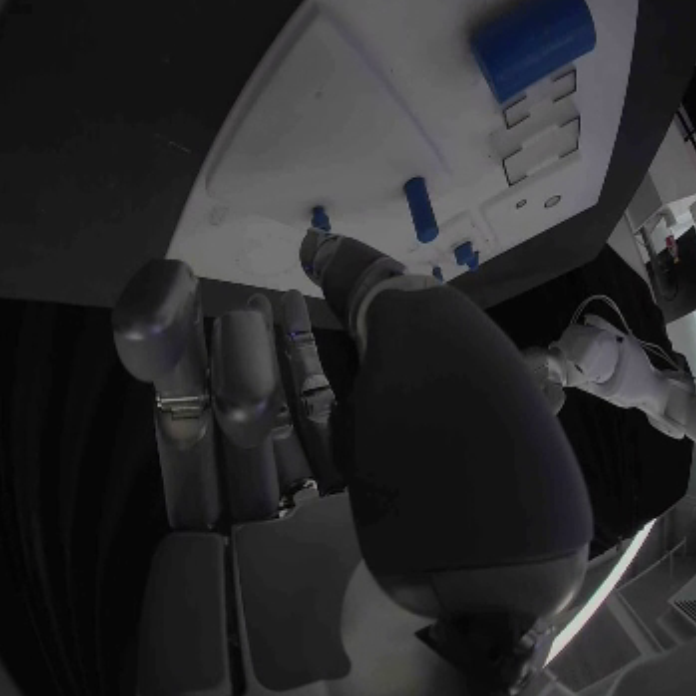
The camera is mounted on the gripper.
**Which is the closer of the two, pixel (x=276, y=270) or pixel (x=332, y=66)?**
pixel (x=332, y=66)

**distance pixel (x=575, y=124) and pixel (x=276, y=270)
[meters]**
0.275 m

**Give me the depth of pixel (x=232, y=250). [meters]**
0.211 m

